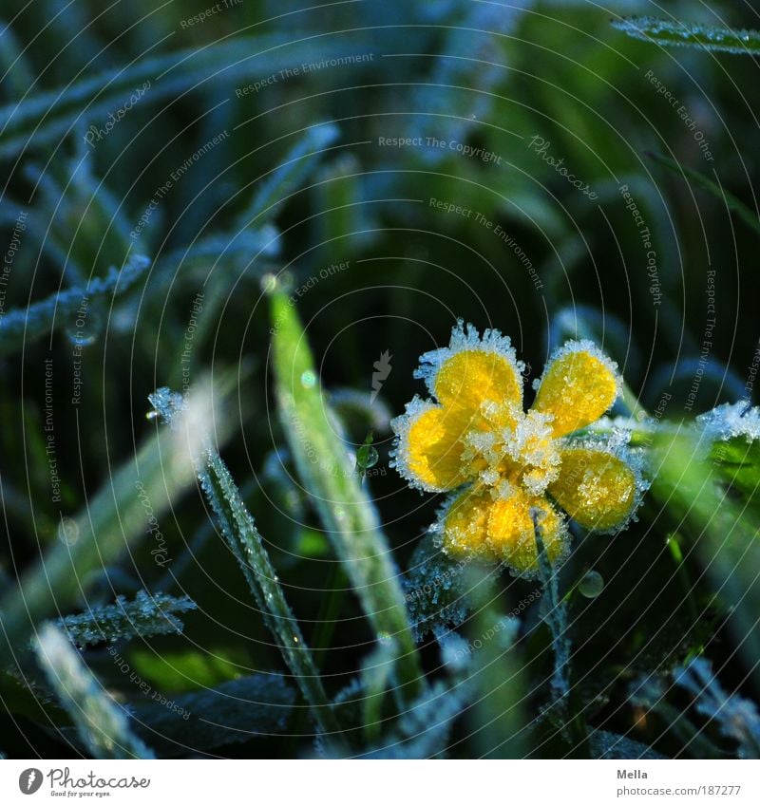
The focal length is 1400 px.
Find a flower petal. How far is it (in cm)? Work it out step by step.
Position in the image: (503, 529)
Opposite edges: (442, 521), (566, 536)
Span in the image = √((566 - 442)² + (536 - 521)²) = 125 px
Physical span ≈ 1.0 cm
Depth = focal length × physical span / span in the image = 1400 × 1.0 / 125 = 11.2 cm
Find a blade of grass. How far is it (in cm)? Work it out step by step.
Position in the image: (337, 488)
Opposite edges: (269, 283), (414, 696)
Span in the image = √((414 - 269)² + (696 - 283)²) = 438 px
Physical span ≈ 3.8 cm
Depth = focal length × physical span / span in the image = 1400 × 3.8 / 438 = 12.1 cm
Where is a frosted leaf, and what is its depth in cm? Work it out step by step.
Position in the image: (218, 715)
Opposite edges: (136, 732), (295, 696)
Span in the image = √((295 - 136)² + (732 - 696)²) = 163 px
Physical span ≈ 1.4 cm
Depth = focal length × physical span / span in the image = 1400 × 1.4 / 163 = 12.0 cm
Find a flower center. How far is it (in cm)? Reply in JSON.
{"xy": [511, 449], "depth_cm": 11.4}
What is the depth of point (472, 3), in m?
0.15
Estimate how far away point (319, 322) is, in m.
0.15
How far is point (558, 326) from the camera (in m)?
0.14
